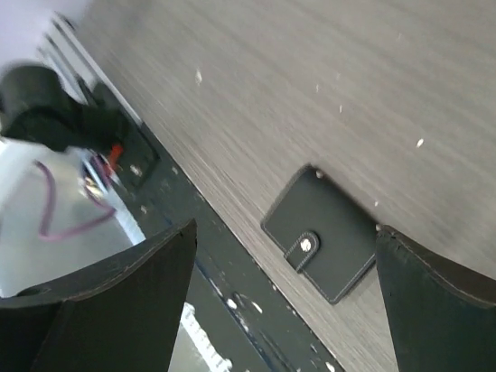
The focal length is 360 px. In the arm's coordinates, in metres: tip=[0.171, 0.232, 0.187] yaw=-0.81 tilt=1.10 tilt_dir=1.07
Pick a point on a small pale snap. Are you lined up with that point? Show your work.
Small pale snap: at (306, 243)
Going straight down, the gripper lands at: (394, 233)
Gap right in the picture ≈ -0.074 m
Gap up in the picture ≈ -0.008 m
Picture right, in the arm's axes = (cos(yaw), sin(yaw)) = (cos(-0.81), sin(-0.81)) = (0.689, -0.724)
Picture up, in the arm's axes = (-sin(yaw), cos(yaw)) = (0.724, 0.689)
Move = gap right · picture right + gap up · picture up = -0.074 · (0.689, -0.724) + (-0.008) · (0.724, 0.689) = (-0.057, 0.048) m
Target = tip + move = (0.171, 0.232) + (-0.057, 0.048) = (0.114, 0.280) m
Length of the move = √((-0.057)² + 0.048²) = 0.075 m
Lined up (within 0.02 m)? 0.075 ≥ 0.02, so no
